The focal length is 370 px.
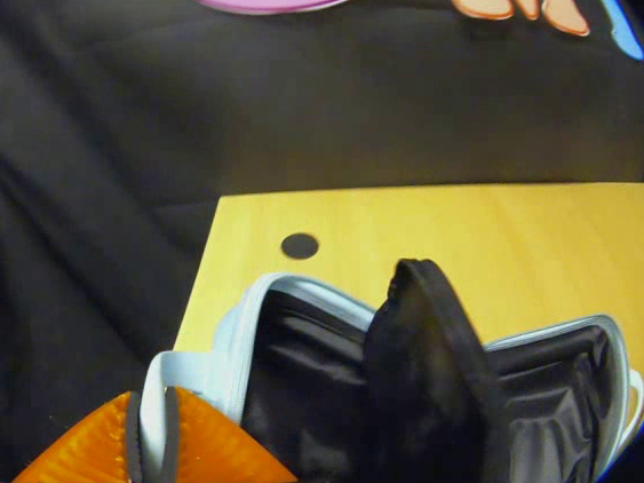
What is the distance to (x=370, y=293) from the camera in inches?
20.28

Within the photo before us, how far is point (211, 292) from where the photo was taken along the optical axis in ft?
1.700

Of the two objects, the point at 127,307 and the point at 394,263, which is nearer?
the point at 394,263

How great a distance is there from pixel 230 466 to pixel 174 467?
0.015 metres

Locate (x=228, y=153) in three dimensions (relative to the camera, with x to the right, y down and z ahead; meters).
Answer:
(-0.141, -0.157, 0.549)

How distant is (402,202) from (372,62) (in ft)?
0.890

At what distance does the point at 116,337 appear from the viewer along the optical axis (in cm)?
76.5

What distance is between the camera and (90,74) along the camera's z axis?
410 millimetres

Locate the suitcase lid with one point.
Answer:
(157, 393)

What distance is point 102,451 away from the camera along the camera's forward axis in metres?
0.073

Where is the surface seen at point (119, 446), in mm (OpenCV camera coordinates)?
(-50, 69, 78)

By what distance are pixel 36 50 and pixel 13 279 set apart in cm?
51.8

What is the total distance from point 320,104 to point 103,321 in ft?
2.345

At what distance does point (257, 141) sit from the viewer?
538 mm

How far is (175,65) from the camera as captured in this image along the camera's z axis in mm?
426

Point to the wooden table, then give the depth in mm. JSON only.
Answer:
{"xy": [456, 223], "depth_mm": 601}

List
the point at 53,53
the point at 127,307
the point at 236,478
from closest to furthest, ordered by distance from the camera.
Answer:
the point at 236,478, the point at 53,53, the point at 127,307

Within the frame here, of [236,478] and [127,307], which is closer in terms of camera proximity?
[236,478]

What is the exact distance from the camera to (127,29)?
0.370 metres
